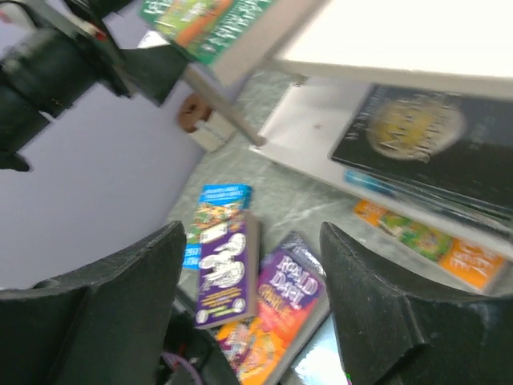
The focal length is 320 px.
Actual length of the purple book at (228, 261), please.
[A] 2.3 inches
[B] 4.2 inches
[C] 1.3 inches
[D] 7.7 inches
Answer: D
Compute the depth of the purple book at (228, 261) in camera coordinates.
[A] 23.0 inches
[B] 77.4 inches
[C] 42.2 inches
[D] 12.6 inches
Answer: A
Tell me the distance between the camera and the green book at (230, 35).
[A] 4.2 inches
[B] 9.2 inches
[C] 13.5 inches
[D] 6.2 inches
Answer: B
